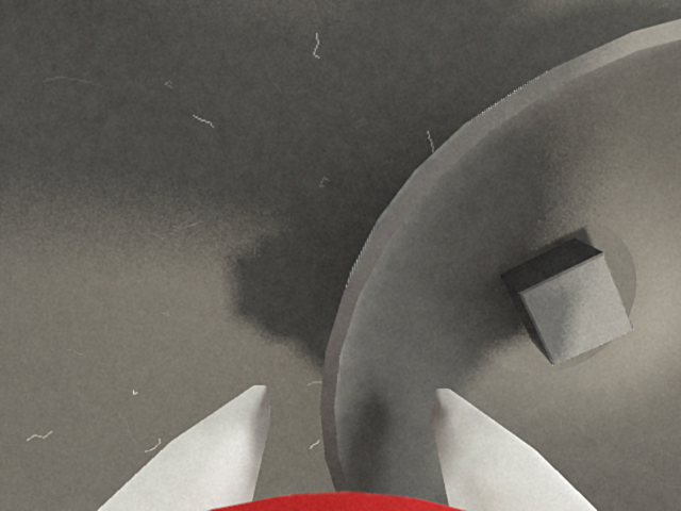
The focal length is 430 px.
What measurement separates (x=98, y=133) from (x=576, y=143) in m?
0.145

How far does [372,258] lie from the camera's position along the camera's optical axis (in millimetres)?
79

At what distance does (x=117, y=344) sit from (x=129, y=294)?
0.84 inches

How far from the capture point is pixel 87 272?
5.94 inches

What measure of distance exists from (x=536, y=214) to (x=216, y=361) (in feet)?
0.409

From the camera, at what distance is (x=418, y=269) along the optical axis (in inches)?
5.33

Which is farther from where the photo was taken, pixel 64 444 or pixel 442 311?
pixel 64 444

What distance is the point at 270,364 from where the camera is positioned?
16.1 centimetres

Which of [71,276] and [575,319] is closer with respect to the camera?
[575,319]

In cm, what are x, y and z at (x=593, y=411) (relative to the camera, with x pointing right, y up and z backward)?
(9.1, -5.6, -15.4)

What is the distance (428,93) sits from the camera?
5.22 inches

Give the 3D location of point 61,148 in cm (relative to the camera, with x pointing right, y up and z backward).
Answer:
(-9.1, 3.5, -13.9)

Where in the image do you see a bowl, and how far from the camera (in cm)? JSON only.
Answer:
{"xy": [467, 317], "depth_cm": 15.0}

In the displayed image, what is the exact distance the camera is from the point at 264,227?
146 millimetres

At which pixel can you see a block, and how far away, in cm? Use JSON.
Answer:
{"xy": [567, 300], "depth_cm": 12.9}

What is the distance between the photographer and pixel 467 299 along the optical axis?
0.487ft

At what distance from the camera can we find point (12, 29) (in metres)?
0.128

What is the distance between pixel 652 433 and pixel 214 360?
6.13 inches

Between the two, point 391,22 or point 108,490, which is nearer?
point 391,22
